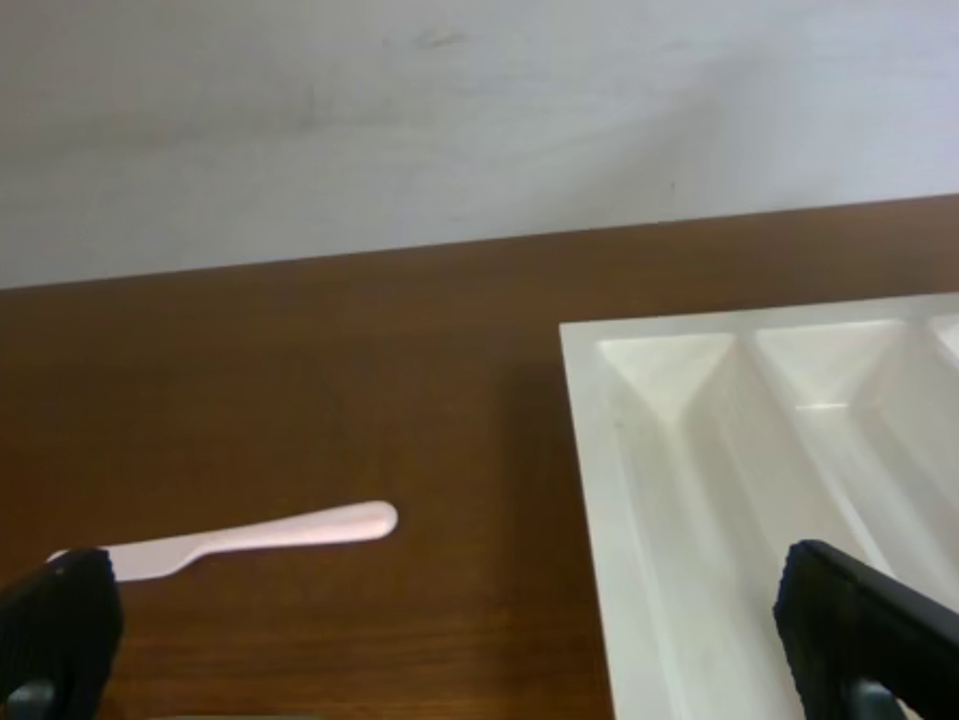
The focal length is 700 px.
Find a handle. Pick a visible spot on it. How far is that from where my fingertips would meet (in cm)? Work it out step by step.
Where the fingertips would meet: at (447, 581), depth ≈ 9.5 cm
Handle: at (353, 523), depth ≈ 33.2 cm
Ahead = object depth − fingertip depth = 33.2 − 9.5 = 23.7 cm
Right of the fingertips ≈ -4.7 cm
Down from the fingertips ≈ 5.6 cm
Total distance = √(ahead² + right² + down²) = √(23.7² + (-4.7)² + 5.6²) = 24.8 cm
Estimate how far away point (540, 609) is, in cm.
28.1
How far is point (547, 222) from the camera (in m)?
0.599
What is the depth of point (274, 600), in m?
0.299
